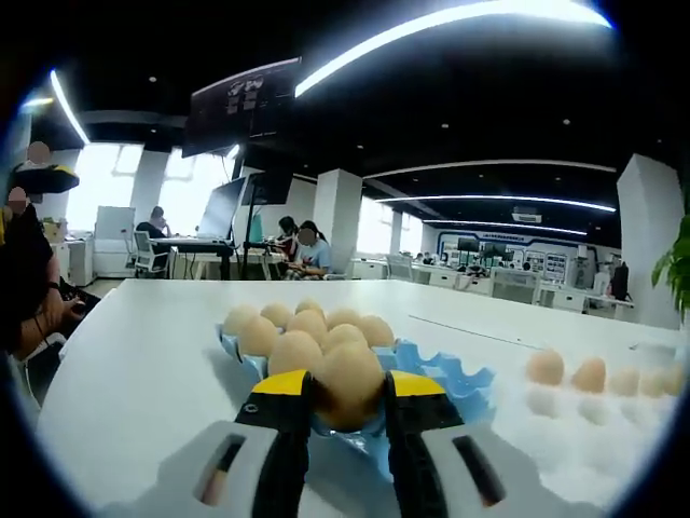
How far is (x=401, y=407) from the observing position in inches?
2.81

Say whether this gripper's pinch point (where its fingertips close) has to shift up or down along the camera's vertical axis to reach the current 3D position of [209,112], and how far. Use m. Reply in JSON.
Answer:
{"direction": "up", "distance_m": 0.730}

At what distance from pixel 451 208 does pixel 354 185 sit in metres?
2.58

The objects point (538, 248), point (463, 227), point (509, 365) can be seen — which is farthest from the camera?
point (463, 227)

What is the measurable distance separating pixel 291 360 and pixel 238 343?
6.5 centimetres

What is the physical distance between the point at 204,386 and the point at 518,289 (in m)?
2.03

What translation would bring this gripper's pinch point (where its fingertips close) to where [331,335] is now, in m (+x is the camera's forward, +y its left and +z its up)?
(0.044, 0.025, 0.003)

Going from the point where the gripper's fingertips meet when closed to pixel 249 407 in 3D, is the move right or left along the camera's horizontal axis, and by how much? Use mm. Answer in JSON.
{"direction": "left", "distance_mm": 47}

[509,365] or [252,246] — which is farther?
[252,246]

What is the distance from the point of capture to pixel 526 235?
4292 millimetres

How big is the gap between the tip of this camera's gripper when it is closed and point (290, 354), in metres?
0.05

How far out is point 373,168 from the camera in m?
4.32

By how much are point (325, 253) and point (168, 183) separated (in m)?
3.73

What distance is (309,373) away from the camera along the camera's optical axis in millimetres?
104

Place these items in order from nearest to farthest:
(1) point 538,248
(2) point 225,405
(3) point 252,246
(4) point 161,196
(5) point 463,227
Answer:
(2) point 225,405 < (3) point 252,246 < (4) point 161,196 < (1) point 538,248 < (5) point 463,227

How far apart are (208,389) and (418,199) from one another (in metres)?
5.77

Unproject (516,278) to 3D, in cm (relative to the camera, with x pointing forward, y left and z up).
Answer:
(149.3, -138.2, -9.6)

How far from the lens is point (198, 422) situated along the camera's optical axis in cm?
10.3

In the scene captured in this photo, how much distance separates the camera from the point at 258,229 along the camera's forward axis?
76.52 inches

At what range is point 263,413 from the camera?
0.06m

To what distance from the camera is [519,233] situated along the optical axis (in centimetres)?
443.3

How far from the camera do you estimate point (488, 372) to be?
0.512 feet

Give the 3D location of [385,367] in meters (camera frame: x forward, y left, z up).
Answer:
(0.164, -0.029, -0.078)

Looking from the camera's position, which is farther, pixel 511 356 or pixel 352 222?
pixel 352 222

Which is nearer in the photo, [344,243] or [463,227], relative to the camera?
[344,243]

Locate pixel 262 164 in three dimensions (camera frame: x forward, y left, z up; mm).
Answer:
(4368, 1884, 2250)

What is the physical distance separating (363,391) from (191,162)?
16.842 ft
